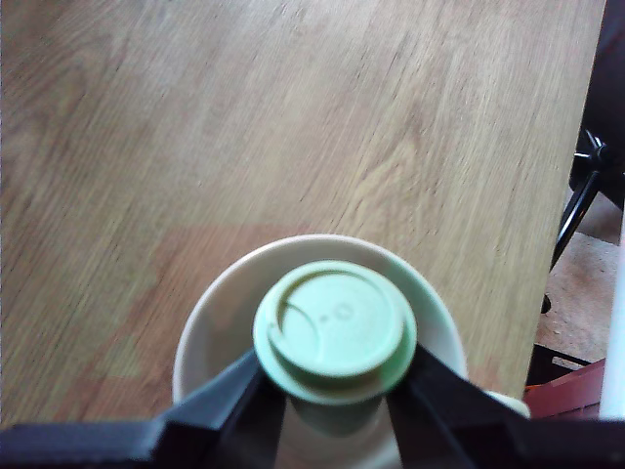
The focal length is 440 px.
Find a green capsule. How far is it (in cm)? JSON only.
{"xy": [333, 326], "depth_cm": 9.4}
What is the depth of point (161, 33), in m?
0.280
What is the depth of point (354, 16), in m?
0.287
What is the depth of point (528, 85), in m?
0.264
